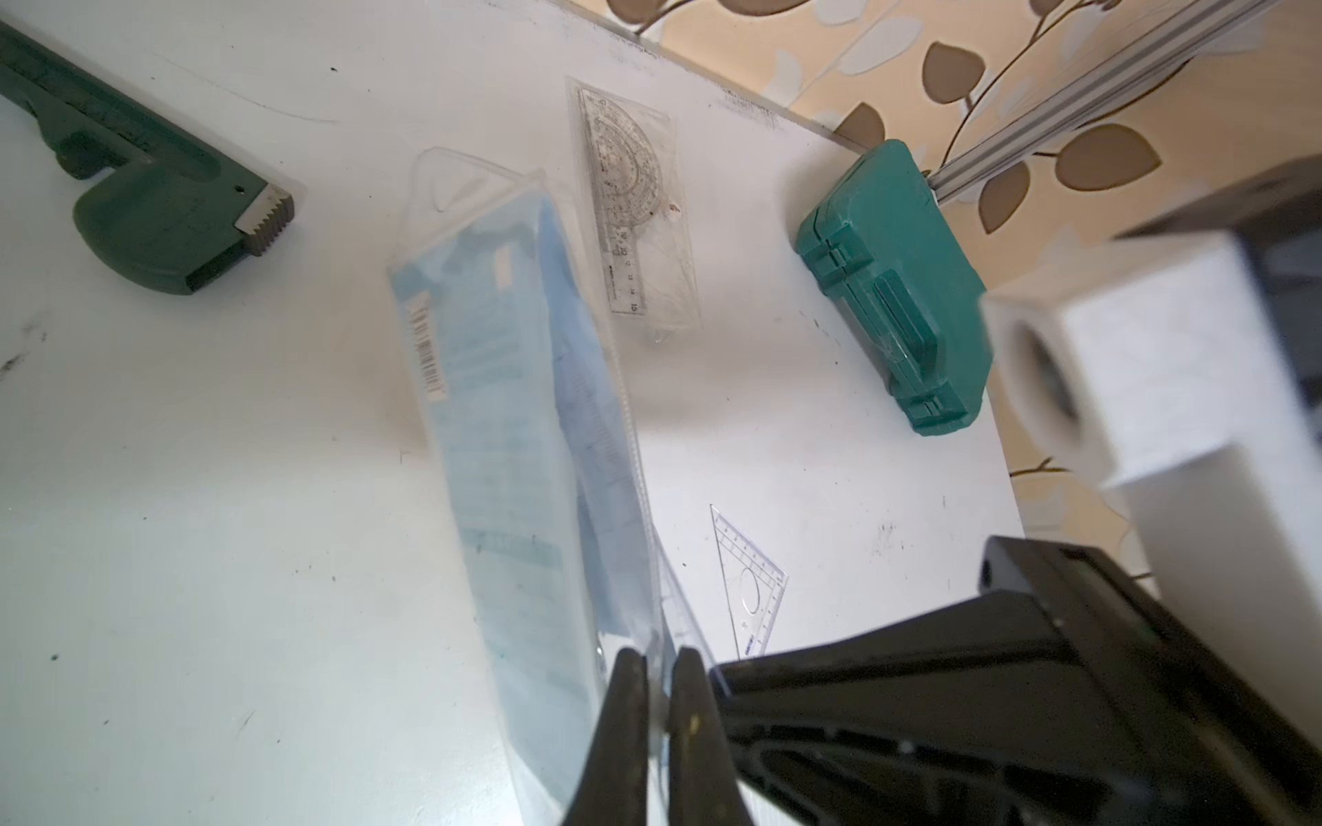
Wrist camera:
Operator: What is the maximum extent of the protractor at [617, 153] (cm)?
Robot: 9.5 cm
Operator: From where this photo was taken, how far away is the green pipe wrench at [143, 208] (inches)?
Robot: 6.9 in
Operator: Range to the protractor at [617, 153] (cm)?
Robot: 34.3 cm
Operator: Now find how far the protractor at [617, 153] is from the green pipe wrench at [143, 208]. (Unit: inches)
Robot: 10.2 in
